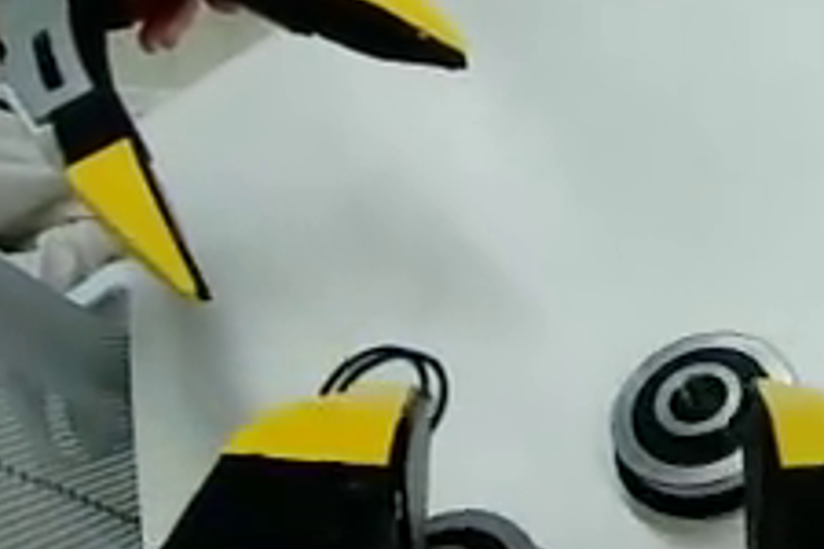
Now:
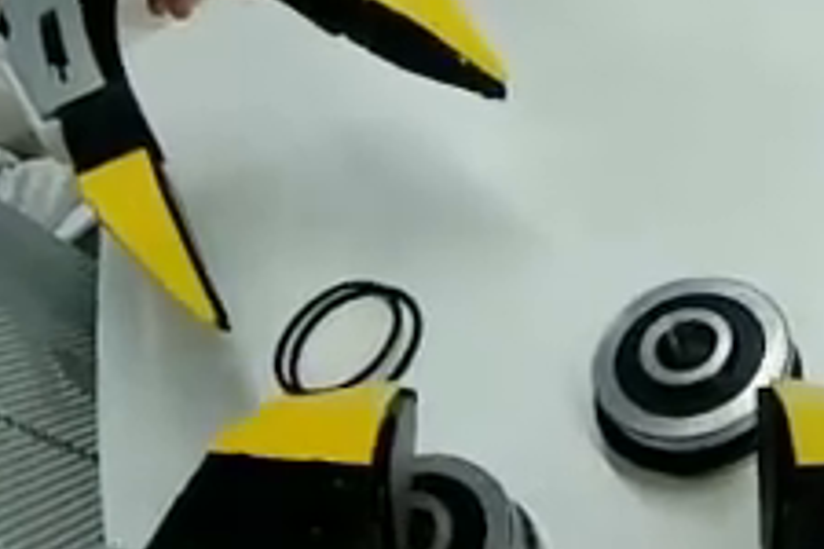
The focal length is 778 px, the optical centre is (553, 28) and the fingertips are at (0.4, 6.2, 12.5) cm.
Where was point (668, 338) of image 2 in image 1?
[681, 392]
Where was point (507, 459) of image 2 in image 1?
[534, 512]
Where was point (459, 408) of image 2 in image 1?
[488, 465]
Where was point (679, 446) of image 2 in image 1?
[697, 492]
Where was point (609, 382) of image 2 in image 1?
[628, 436]
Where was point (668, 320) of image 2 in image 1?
[680, 375]
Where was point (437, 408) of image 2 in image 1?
[464, 464]
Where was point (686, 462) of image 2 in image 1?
[703, 507]
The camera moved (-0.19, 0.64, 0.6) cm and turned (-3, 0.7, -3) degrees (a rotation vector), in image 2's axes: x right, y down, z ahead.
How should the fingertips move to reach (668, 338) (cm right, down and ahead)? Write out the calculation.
Same point in image 1: (681, 392)
Lens distortion: too large to triangulate
Depth ≈ 15.1 cm
Right of the camera ≈ 2.4 cm
Down from the camera ≈ 6.4 cm
From the fingertips = (right, down, depth) - fingertips = (2.4, 6.4, 15.1) - (0.4, 6.2, 12.5) = (2.0, 0.2, 2.6) cm
Between the fingers? no
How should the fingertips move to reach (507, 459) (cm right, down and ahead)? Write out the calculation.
Same point in image 1: (534, 512)
Lens distortion: too large to triangulate
Depth ≈ 15.5 cm
Right of the camera ≈ -1.0 cm
Down from the camera ≈ 9.6 cm
From the fingertips = (right, down, depth) - fingertips = (-1.0, 9.6, 15.5) - (0.4, 6.2, 12.5) = (-1.4, 3.4, 3.0) cm
Between the fingers? no
